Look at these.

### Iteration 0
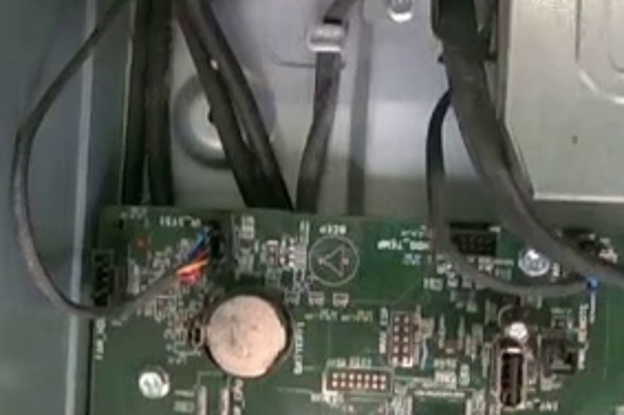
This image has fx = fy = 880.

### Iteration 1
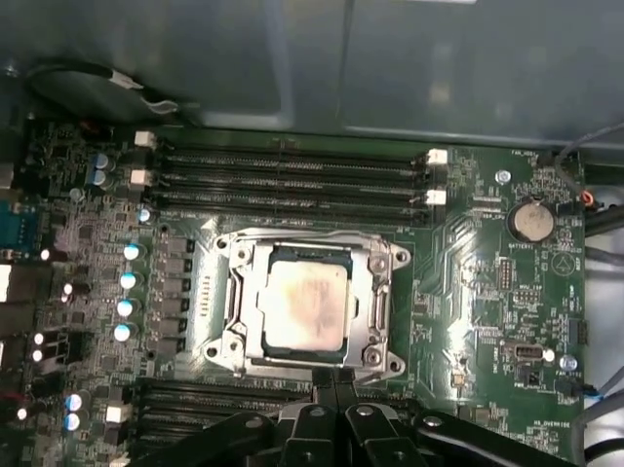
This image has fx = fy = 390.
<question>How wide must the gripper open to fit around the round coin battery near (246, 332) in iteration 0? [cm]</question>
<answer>2.1</answer>
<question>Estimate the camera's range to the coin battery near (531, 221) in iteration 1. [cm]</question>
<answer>19.6</answer>
